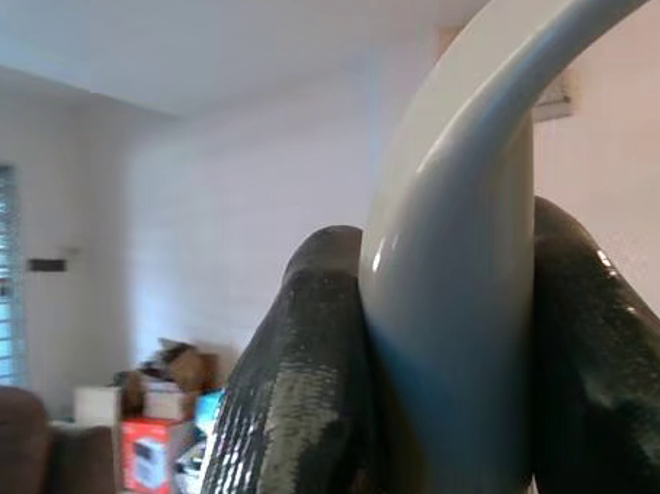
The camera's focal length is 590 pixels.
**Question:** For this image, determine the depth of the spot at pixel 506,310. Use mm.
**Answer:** 65 millimetres

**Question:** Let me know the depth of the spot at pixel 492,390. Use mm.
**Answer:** 67 millimetres

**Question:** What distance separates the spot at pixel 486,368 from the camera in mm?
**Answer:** 66 millimetres

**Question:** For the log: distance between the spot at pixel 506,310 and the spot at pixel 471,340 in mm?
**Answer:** 5 millimetres

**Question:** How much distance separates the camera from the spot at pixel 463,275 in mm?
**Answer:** 63 millimetres

